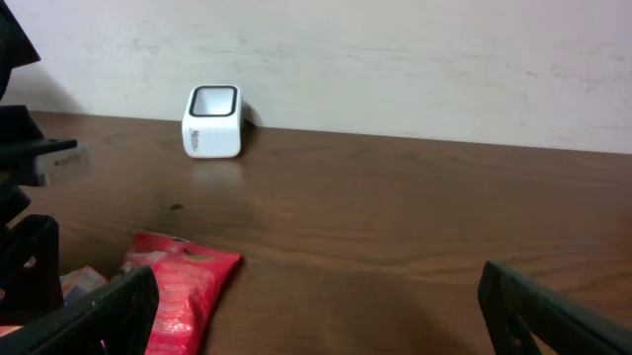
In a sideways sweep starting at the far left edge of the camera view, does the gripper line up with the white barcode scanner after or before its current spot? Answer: before
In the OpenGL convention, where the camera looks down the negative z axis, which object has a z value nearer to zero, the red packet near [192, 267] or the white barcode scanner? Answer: the red packet
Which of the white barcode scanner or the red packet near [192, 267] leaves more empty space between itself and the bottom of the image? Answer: the white barcode scanner
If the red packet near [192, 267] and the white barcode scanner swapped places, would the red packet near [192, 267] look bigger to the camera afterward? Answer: no
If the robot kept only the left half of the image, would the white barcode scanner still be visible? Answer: yes
